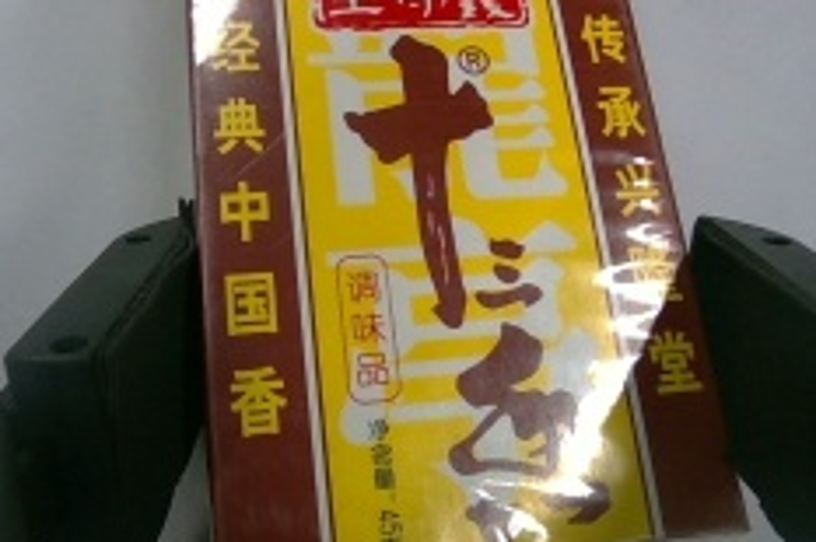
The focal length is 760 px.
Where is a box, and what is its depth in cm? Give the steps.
Location: (464, 400)
Opposite edges: (201, 240), (672, 193)
Apparent size = √((672 − 201)² + (240 − 193)²) = 473 px
Actual size ≈ 5.4 cm
Depth = focal length × actual size ÷ apparent size = 760 × 5.4 ÷ 473 = 8.7 cm
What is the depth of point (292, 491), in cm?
7.6
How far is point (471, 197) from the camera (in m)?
0.09
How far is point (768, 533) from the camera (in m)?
0.11
